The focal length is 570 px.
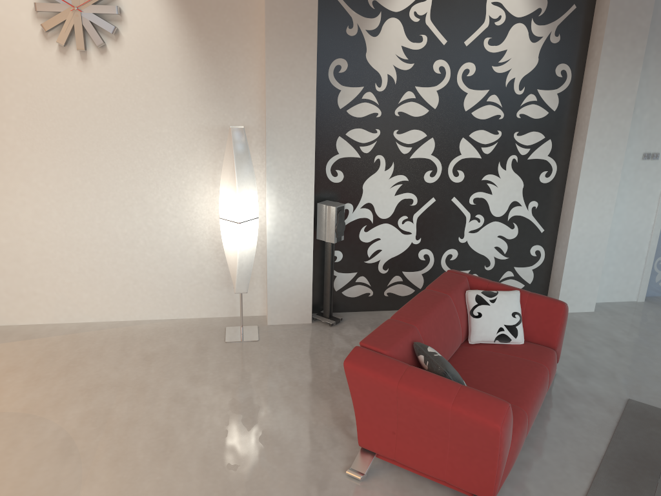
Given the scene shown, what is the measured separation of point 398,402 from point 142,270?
285cm

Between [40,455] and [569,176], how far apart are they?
15.6ft

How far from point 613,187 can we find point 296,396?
3.44 m

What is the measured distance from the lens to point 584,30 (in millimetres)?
4917

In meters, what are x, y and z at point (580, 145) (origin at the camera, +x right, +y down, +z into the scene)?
(2.24, -0.91, 5.12)

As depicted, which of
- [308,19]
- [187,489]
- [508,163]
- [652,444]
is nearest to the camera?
[187,489]

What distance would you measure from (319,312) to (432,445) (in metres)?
2.38

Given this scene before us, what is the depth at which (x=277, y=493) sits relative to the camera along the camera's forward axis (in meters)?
3.21

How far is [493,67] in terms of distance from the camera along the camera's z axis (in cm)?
490

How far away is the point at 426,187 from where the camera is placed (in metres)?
5.17

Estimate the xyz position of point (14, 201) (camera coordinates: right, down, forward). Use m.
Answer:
(-2.59, -0.38, 4.68)

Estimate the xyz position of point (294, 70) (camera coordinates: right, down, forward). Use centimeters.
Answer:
(-29, -139, 448)

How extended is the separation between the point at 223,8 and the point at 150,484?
3.42 meters

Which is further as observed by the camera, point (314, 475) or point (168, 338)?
point (168, 338)

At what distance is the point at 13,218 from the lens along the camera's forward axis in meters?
4.73

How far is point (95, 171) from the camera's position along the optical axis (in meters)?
4.70

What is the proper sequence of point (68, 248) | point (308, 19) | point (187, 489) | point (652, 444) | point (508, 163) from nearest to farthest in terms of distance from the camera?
point (187, 489), point (652, 444), point (308, 19), point (68, 248), point (508, 163)

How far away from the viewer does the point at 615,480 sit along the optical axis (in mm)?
3368

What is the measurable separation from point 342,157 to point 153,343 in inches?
88.2

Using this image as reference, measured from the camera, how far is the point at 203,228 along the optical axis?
4989 mm

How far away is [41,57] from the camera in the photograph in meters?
4.37

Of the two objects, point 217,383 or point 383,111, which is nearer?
point 217,383

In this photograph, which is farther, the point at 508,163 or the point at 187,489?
the point at 508,163
